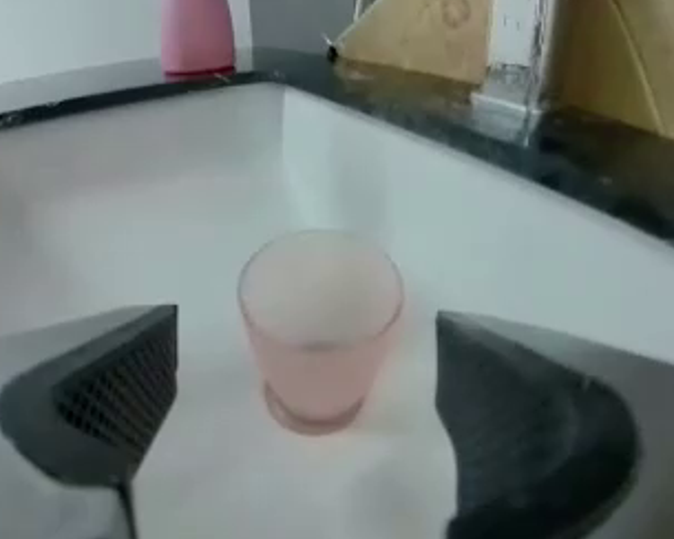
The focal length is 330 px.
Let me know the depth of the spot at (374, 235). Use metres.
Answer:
0.246 m
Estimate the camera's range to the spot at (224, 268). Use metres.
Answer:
0.285 m
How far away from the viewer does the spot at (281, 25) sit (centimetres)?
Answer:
61.6 cm
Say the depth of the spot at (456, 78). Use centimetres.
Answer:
24.5 cm
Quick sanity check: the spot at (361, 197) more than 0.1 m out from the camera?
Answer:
yes
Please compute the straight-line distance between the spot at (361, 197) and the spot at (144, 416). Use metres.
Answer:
0.200 m
